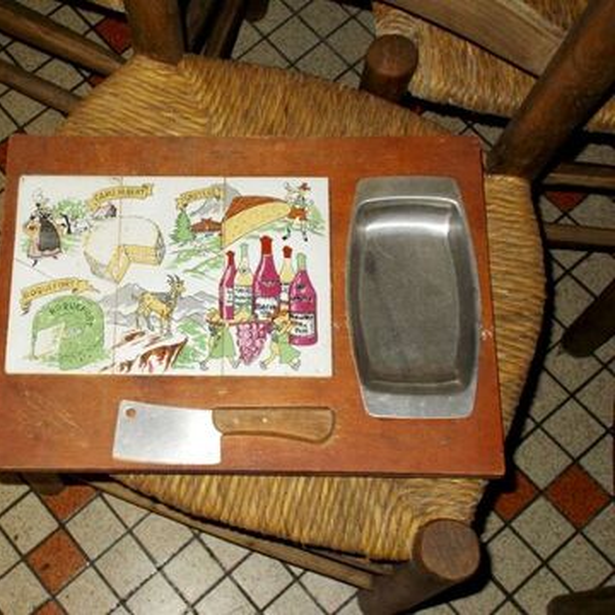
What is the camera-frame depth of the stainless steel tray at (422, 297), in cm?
83.0
